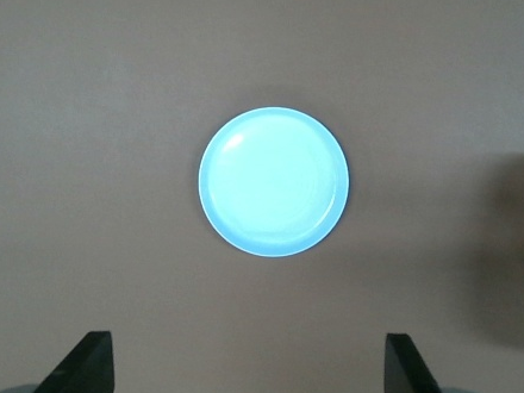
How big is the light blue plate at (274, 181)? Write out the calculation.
True span ≈ 18.8 cm
Edges: (198, 182), (349, 182)
Span in pixels = 349 - 198 = 151 px
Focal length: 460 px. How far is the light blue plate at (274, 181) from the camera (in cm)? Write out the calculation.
Depth = focal length × true span / span in pixels = 460 × 18.8 / 151 = 57.3 cm
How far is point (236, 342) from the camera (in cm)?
60.6
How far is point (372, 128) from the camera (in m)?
0.587
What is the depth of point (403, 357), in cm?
13.2
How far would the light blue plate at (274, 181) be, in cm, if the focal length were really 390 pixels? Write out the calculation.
Depth = focal length × true span / span in pixels = 390 × 18.8 / 151 = 48.6 cm
